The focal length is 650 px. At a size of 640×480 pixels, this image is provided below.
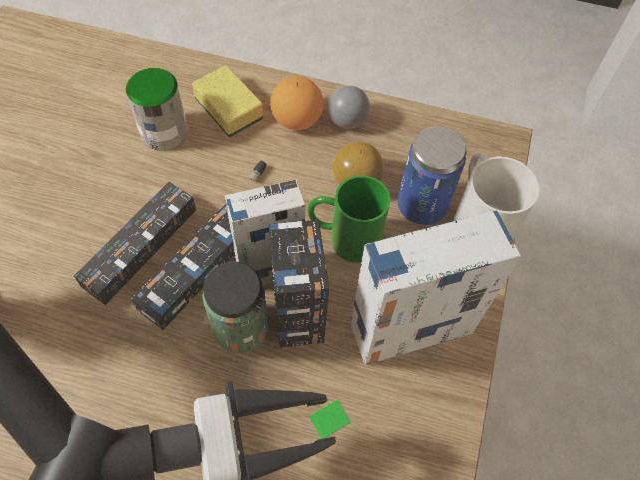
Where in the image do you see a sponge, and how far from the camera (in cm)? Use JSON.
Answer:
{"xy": [228, 100], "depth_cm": 101.7}

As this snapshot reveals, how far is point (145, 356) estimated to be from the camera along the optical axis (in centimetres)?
84.8

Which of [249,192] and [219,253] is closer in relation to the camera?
[249,192]

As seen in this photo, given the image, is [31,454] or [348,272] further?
[348,272]

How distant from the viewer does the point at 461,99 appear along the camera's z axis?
2.14 metres

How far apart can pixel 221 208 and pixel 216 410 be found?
0.34 m

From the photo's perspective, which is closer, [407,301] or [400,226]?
[407,301]

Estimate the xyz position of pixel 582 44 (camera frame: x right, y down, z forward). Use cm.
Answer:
(91.1, -67.9, 227.8)

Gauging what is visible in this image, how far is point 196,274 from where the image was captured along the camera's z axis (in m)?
0.87

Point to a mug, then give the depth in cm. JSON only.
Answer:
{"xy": [499, 190], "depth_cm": 94.2}

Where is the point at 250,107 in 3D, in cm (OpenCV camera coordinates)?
(-10.8, -20.6, 101.2)

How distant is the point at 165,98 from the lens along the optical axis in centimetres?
92.3

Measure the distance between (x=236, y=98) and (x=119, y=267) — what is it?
0.33 m

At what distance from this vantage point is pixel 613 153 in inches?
80.55

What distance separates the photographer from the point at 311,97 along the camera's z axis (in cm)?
98.4

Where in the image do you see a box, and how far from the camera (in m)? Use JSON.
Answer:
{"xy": [256, 221], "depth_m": 0.755}

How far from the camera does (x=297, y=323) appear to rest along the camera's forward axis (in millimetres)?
794

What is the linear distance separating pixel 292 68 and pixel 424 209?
1.40 meters

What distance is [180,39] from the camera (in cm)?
223.8

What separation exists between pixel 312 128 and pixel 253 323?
1.270ft
